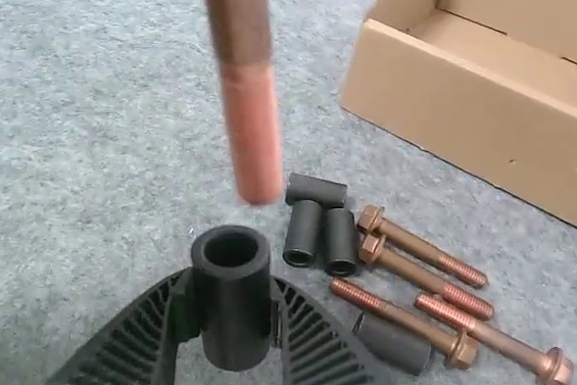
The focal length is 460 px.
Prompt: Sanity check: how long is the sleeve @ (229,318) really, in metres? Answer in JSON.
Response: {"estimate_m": 0.042}

